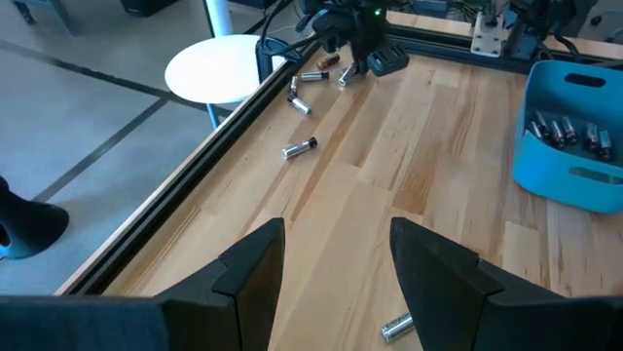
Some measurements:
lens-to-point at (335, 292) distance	12.3 inches.
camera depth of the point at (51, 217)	53.8 inches.
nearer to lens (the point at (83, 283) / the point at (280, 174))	The point at (83, 283).
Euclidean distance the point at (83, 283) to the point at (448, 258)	14.1 inches.
